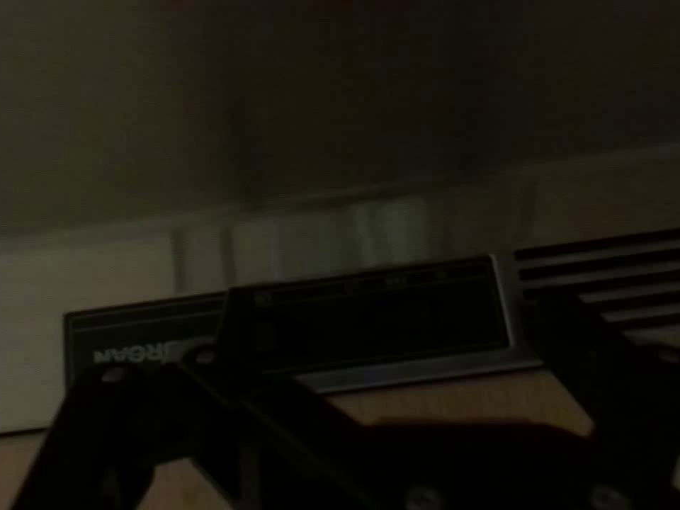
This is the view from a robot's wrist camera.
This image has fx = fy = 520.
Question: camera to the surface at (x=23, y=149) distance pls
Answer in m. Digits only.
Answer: 0.142

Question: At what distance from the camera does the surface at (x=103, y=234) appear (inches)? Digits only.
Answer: 6.8

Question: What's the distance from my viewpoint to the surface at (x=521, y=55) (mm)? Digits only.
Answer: 144

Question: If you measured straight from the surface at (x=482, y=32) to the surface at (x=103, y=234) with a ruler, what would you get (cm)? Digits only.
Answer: 13.3

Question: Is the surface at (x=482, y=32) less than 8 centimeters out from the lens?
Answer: No

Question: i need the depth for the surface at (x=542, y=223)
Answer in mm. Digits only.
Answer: 178

